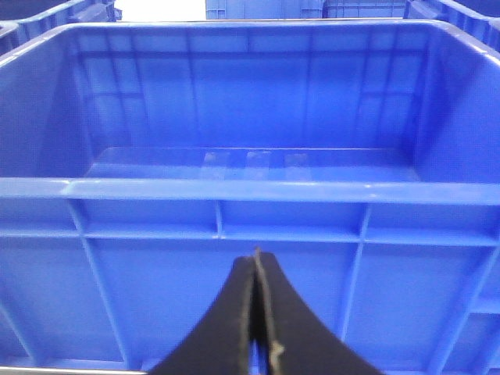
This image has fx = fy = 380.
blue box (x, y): (234, 191)
